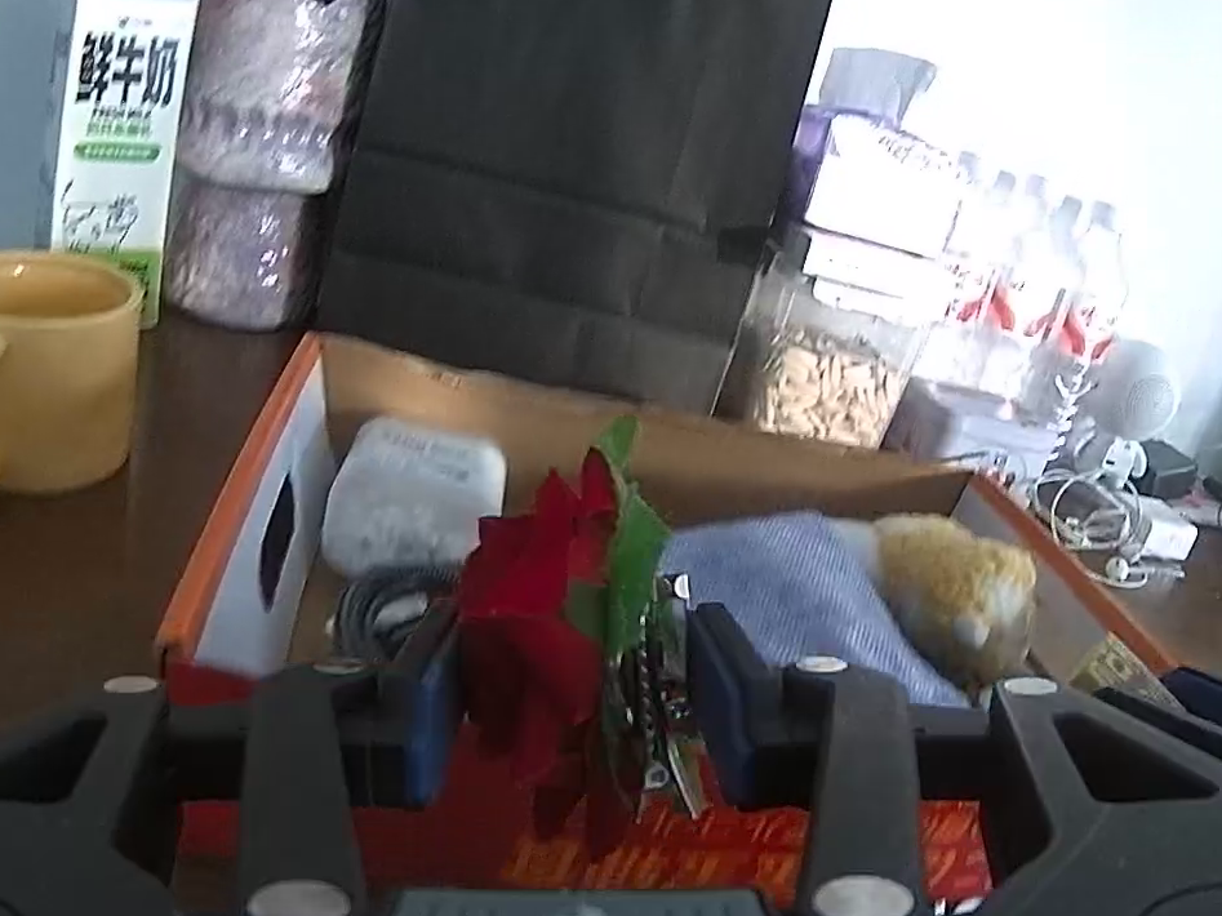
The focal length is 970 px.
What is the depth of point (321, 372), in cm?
39.7
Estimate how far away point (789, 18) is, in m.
0.528
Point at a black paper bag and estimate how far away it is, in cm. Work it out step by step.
Position in the image: (592, 71)
Edges: (373, 74), (780, 183)
Size in the image = √((780 - 373)² + (183 - 74)²) = 421 px
Actual size ≈ 25.1 cm
Distance from the camera = focal length × actual size / size in the image = 970 × 25.1 / 421 = 57.8 cm
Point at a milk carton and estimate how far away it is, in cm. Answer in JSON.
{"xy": [127, 30], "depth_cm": 46.4}
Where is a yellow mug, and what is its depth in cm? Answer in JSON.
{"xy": [34, 338], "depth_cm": 32.3}
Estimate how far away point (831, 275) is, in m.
0.543
